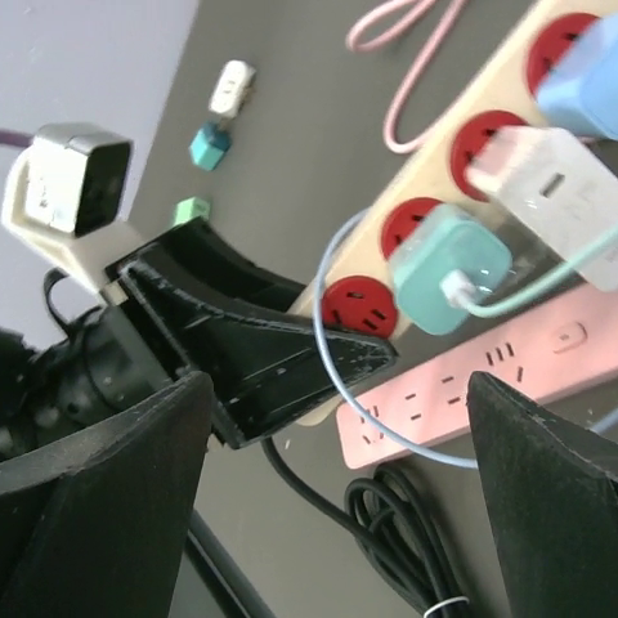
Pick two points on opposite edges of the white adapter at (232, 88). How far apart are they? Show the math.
Real span ≈ 6.8 cm
Edges: (220, 116), (244, 62)
Apparent span = √((244 - 220)² + (116 - 62)²) = 59 px
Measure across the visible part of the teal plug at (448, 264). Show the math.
Real span ≈ 4.1 cm
Edges: (403, 312), (484, 228)
Apparent span = √((484 - 403)² + (312 - 228)²) = 117 px
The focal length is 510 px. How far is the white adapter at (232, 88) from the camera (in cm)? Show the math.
Depth = focal length × real span / apparent span = 510 × 6.8 / 59 = 58.8 cm
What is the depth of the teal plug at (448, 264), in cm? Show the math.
Depth = focal length × real span / apparent span = 510 × 4.1 / 117 = 17.9 cm
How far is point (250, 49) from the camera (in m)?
0.620
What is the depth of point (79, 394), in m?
0.242
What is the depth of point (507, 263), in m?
0.177
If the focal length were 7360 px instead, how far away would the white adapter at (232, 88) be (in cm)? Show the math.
Depth = focal length × real span / apparent span = 7360 × 6.8 / 59 = 848.3 cm
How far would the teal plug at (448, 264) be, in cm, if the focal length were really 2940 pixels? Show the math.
Depth = focal length × real span / apparent span = 2940 × 4.1 / 117 = 103.0 cm
